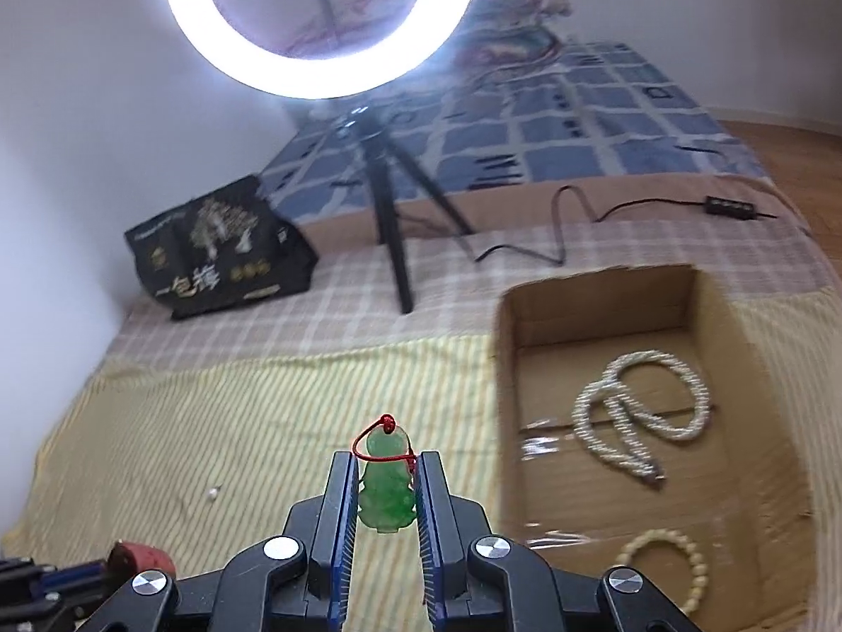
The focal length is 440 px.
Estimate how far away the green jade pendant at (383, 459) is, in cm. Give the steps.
True size ~ 3.4 cm
Edge pixels: (379, 418), (392, 533)
Size in pixels = sqrt((392 - 379)**2 + (533 - 418)**2) = 116 px
Distance = focal length * true size / size in pixels = 440 * 3.4 / 116 = 12.9 cm
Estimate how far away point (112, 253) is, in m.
0.610
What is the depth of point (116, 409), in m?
0.479
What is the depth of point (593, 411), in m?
0.282
